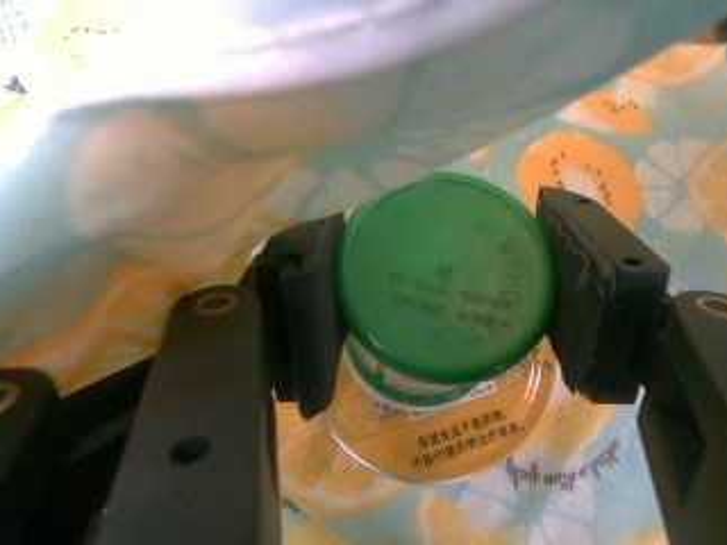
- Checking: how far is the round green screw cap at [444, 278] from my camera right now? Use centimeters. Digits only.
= 8.8
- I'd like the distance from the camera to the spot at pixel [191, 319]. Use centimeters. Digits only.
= 7.8
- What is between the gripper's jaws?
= A small container, seen from its round end.
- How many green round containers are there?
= One.
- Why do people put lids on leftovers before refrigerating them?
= Lids help keep the food fresh and stop smells from spreading.
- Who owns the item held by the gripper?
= Can't tell from the photo.
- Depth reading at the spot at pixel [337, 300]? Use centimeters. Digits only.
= 9.1
